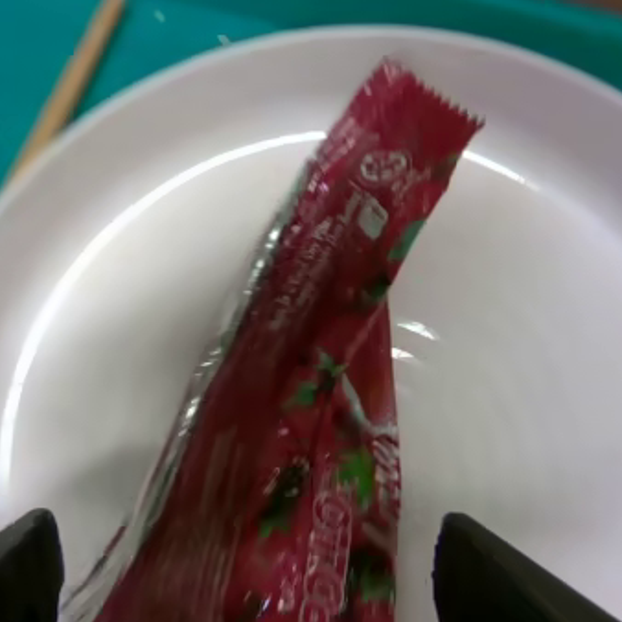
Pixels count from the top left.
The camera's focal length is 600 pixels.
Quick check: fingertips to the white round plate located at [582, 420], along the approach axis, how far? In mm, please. 31 millimetres.
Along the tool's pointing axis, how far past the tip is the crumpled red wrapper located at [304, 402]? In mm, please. 30 millimetres.
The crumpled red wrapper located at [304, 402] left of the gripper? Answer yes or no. No.
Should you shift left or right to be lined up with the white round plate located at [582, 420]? Right.
